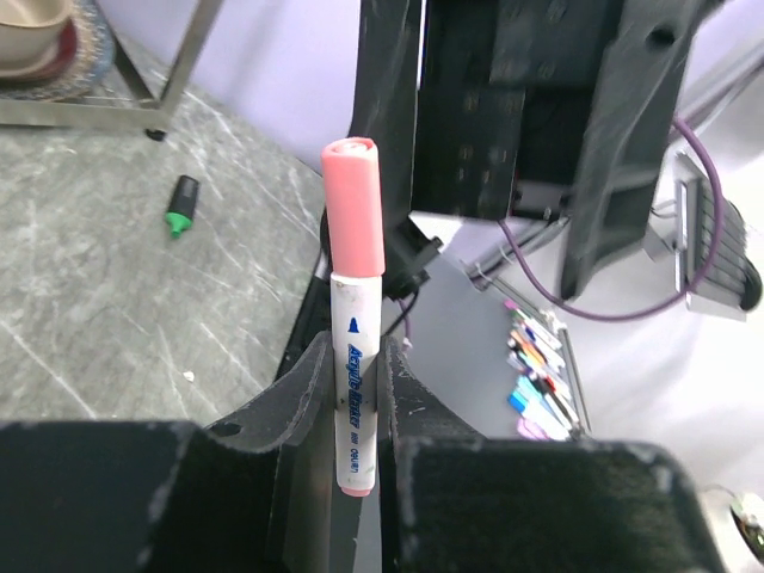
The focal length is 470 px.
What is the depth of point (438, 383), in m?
0.621
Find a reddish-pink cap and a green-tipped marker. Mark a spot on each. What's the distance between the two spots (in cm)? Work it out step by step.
Reddish-pink cap: pixel (355, 209), depth ≈ 10.1 cm
Green-tipped marker: pixel (180, 204), depth ≈ 49.6 cm
Gap in the image plane ≈ 22.0 cm
Depth gap = 49.6 - 10.1 = 39.5 cm
Total distance = sqrt(gap in the image plane^2 + depth gap^2) = sqrt(22.0^2 + 39.5^2) = 45.2 cm
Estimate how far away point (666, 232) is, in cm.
74.8
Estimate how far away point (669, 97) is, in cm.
14.0
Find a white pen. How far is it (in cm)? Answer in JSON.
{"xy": [355, 406], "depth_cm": 12.9}
